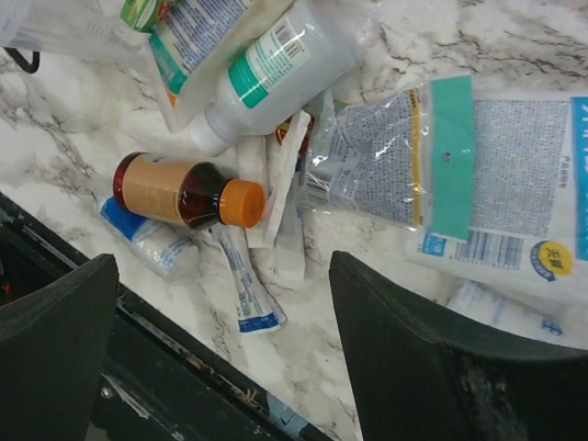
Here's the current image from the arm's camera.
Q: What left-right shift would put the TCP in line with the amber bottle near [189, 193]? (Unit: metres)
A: 0.024 m to the left
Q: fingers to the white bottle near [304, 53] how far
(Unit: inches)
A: 4.8 in
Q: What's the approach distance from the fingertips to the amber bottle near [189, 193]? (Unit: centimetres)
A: 9.5 cm
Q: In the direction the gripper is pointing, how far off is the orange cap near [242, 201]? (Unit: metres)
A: 0.085 m
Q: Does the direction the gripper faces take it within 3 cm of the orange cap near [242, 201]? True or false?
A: False
